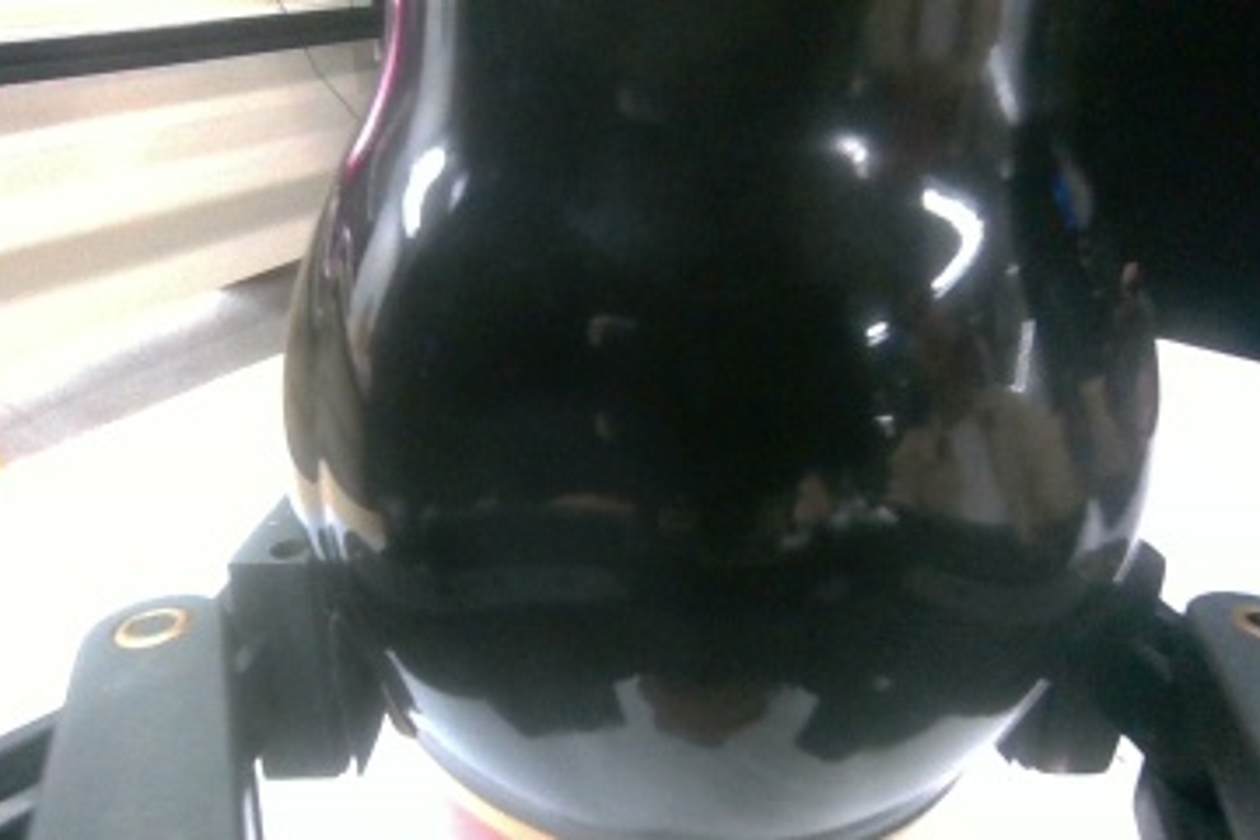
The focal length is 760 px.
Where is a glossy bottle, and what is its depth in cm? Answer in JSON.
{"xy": [722, 362], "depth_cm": 5.1}
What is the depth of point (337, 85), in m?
1.523
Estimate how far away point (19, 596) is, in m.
0.242
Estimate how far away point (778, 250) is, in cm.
5.0
